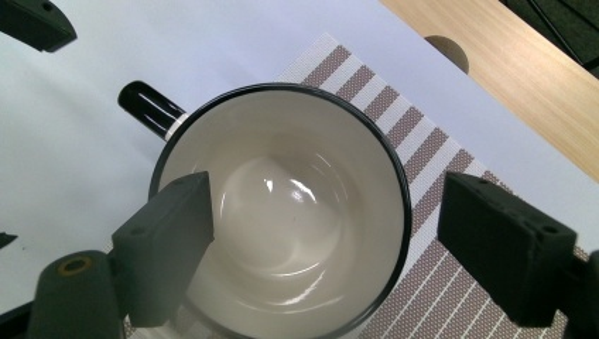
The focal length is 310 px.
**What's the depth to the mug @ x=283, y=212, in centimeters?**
18.7

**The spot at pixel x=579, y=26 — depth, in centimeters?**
103.3

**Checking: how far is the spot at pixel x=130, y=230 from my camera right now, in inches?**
2.5

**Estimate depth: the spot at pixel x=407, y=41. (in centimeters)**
22.6

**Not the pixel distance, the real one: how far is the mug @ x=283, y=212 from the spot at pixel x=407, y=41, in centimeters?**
15.5

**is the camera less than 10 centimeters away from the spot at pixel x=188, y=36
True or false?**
false

